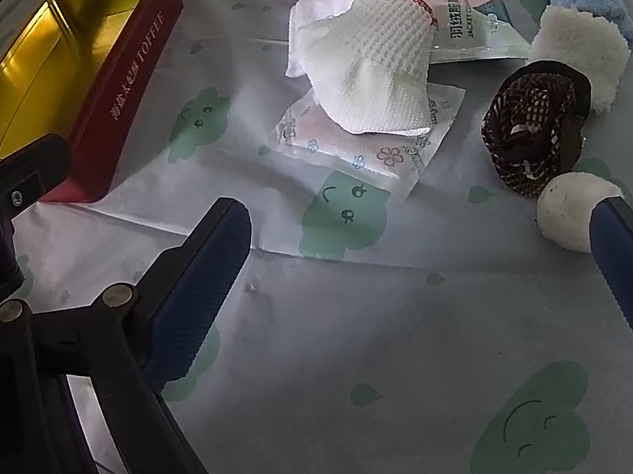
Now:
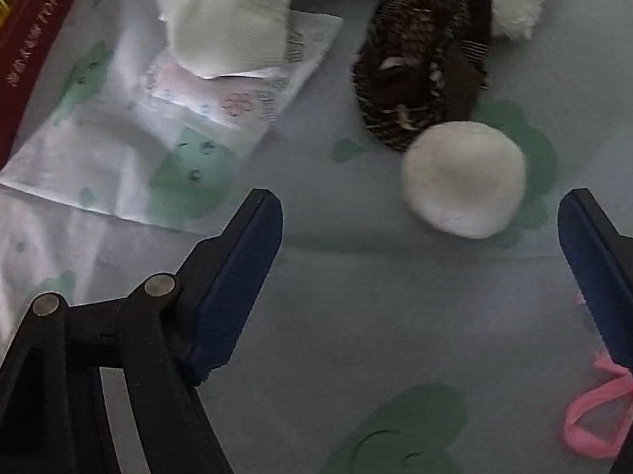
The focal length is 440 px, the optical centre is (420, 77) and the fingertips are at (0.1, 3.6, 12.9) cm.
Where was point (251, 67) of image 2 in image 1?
[405, 127]
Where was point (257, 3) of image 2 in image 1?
[411, 75]
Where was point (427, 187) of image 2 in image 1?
[561, 220]
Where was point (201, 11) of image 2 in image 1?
[361, 78]
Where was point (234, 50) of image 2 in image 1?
[395, 113]
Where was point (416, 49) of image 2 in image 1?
[536, 119]
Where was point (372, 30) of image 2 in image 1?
[497, 102]
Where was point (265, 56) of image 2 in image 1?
[417, 119]
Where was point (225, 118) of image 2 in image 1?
[382, 167]
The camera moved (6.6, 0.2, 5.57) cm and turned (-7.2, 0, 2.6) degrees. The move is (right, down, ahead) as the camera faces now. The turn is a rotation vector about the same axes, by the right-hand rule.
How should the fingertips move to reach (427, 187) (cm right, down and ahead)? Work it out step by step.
Match in image 1: (561, 220)
Lens distortion: too large to triangulate
Depth ≈ 14.0 cm
Right of the camera = (x - centre x) × depth / focal length = (427 - 420) × 14.0 / 440 = 0.2 cm
Down from the camera = (y - centre y) × depth / focal length = (187 - 77) × 14.0 / 440 = 3.5 cm
From the fingertips = (right, down, depth) - fingertips = (0.2, 3.5, 14.0) - (0.1, 3.6, 12.9) = (0.1, -0.1, 1.1) cm
Between the fingers? maybe
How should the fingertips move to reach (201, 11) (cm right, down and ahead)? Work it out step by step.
Match in image 1: (361, 78)
Lens distortion: too large to triangulate
Depth ≈ 17.9 cm
Right of the camera ≈ -9.9 cm
Down from the camera ≈ -3.0 cm
From the fingertips = (right, down, depth) - fingertips = (-9.9, -3.0, 17.9) - (0.1, 3.6, 12.9) = (-10.0, -6.6, 5.0) cm
Between the fingers? no
